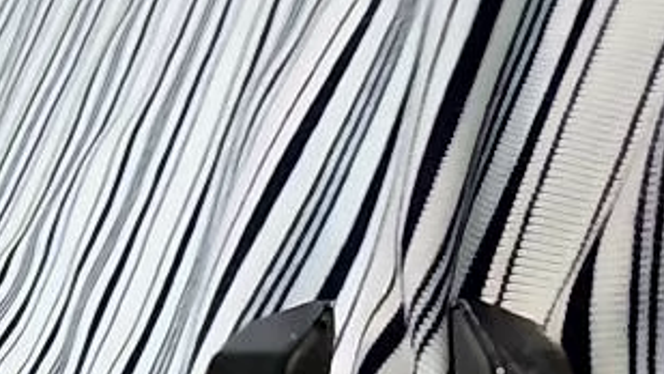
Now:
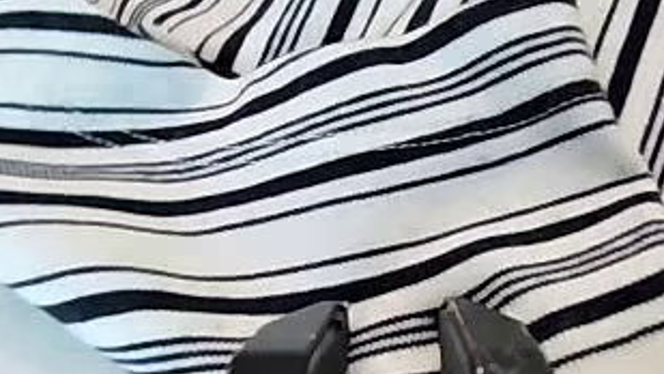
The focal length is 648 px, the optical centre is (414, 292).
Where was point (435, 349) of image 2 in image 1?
moved
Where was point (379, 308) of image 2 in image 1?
moved
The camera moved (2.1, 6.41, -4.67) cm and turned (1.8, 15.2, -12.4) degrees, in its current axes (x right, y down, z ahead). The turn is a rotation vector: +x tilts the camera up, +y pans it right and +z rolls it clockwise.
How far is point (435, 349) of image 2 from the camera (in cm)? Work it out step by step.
Match in image 1: it moved, so can't triangulate
Estimated depth ≈ 10.2 cm
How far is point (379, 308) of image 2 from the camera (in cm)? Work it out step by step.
Match in image 1: it moved, so can't triangulate
Estimated depth ≈ 10.6 cm
